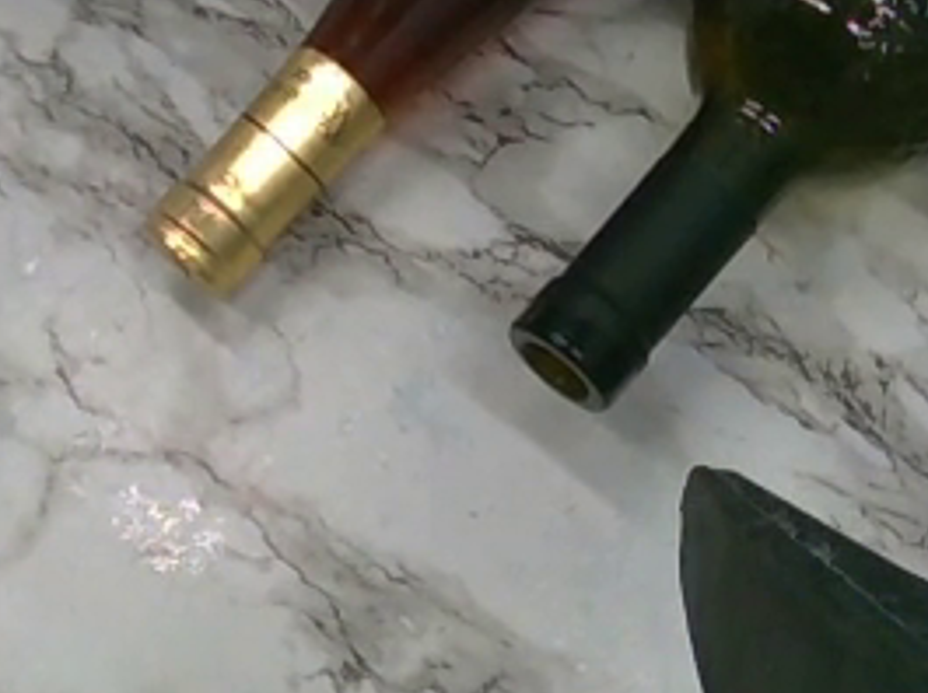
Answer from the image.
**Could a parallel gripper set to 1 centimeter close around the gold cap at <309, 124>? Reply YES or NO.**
NO

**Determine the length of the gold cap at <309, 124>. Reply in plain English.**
Around 6.4 centimeters, longest side.

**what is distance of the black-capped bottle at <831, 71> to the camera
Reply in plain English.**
31.1 centimeters or so.

